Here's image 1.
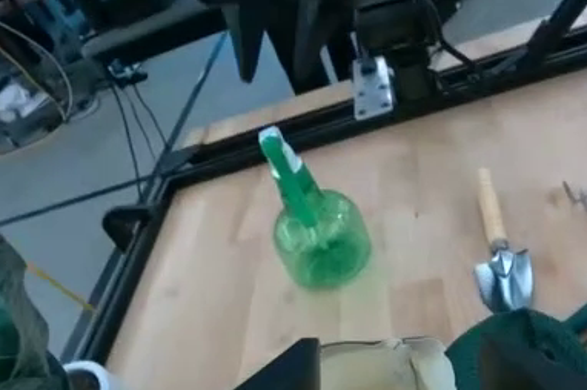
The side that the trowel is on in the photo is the right.
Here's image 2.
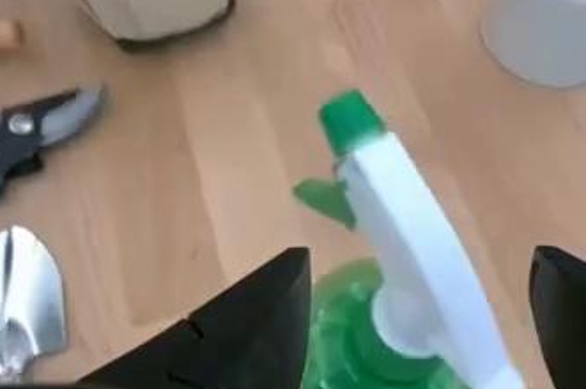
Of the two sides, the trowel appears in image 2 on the left.
